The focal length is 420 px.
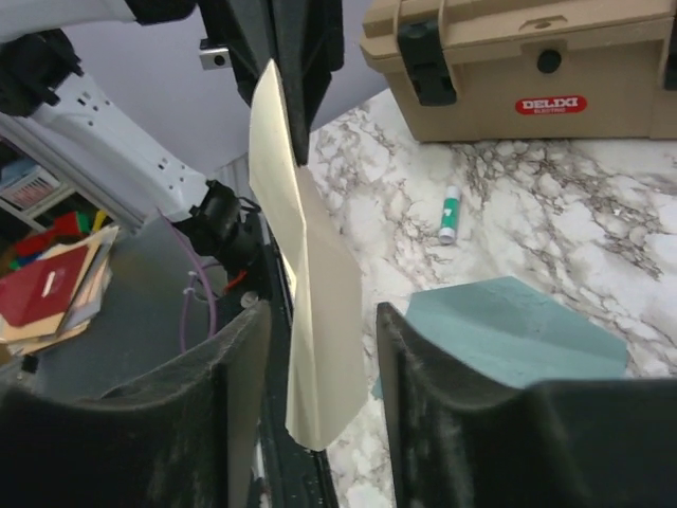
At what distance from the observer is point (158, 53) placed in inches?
27.22

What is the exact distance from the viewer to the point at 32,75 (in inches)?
15.87

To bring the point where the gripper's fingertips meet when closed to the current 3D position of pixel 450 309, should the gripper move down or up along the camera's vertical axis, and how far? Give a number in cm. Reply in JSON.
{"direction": "down", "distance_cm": 4.1}

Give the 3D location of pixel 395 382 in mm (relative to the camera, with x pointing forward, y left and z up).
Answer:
(78, -10, -24)

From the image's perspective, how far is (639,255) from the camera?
16.56 inches

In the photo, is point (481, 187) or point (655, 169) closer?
point (655, 169)

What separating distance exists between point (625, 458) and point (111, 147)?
0.541m

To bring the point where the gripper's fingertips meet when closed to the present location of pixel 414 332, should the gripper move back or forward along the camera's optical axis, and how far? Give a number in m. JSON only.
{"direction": "back", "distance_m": 0.040}

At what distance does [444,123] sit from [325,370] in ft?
1.722

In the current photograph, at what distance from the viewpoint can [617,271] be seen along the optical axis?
42.1cm

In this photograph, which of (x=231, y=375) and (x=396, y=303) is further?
(x=396, y=303)

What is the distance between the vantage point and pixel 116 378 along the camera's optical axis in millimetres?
644

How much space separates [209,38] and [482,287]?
374 mm

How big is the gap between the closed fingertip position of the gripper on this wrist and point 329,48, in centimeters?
14.7

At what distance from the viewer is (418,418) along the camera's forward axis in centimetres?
4.3

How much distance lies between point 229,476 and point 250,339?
0.038 meters

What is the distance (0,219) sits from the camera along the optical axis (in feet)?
7.676

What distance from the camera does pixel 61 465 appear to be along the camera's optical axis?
0.114 feet

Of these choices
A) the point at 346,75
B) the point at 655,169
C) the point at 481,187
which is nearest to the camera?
the point at 655,169

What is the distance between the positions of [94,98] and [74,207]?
7.450 feet

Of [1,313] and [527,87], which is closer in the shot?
[527,87]

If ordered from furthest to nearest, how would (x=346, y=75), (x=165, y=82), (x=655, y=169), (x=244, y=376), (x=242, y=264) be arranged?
(x=346, y=75) → (x=165, y=82) → (x=242, y=264) → (x=655, y=169) → (x=244, y=376)

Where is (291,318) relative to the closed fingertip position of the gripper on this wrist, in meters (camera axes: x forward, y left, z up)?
(0.417, 0.063, -0.064)

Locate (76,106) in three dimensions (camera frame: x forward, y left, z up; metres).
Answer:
(0.437, 0.283, 0.161)

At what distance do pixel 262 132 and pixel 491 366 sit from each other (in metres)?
0.351

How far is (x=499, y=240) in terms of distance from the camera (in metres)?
0.500

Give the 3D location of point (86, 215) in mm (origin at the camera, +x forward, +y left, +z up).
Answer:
(2307, 1435, 233)
